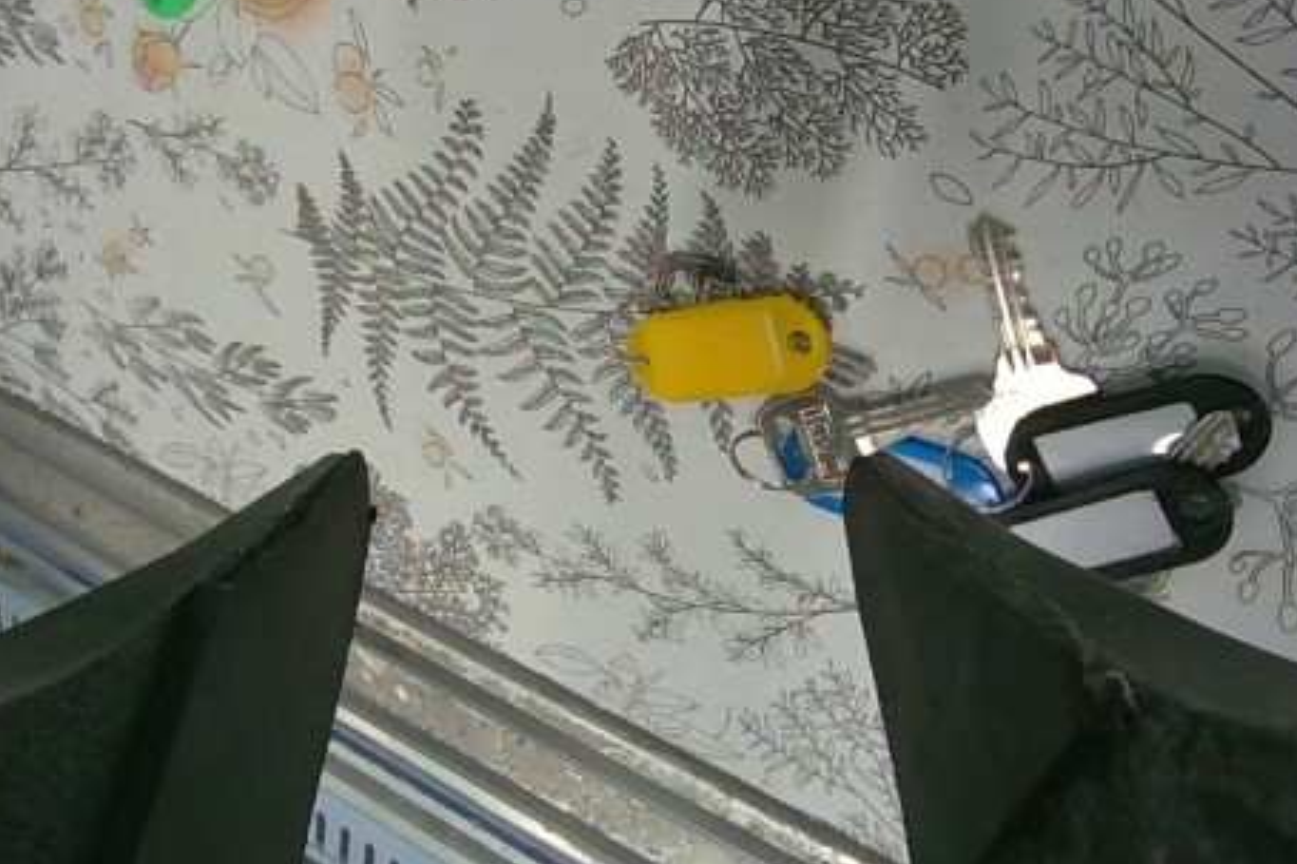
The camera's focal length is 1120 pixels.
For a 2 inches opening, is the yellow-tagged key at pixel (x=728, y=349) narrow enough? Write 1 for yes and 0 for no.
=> 1
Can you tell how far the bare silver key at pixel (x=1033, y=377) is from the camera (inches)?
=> Estimated at 8.7 inches.
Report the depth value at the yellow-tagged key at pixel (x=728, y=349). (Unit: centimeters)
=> It's roughly 24.8 centimeters from the lens.
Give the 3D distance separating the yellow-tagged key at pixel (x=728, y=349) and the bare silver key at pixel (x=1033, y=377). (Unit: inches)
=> Somewhere around 2.5 inches.
